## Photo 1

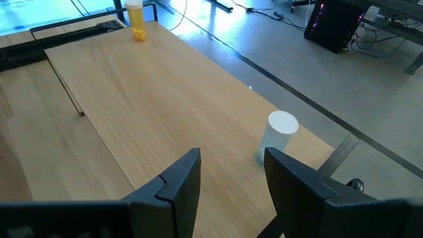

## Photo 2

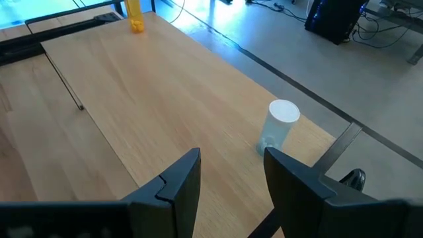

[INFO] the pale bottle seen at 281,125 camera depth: 18 cm
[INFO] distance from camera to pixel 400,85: 197 cm
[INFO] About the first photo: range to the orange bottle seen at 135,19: 34 cm
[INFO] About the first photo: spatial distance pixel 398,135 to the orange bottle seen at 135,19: 204 cm
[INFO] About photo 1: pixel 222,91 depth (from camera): 30 cm
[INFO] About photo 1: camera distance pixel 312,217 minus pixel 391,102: -184 cm
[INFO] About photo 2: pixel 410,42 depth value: 248 cm
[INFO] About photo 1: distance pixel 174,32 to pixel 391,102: 225 cm
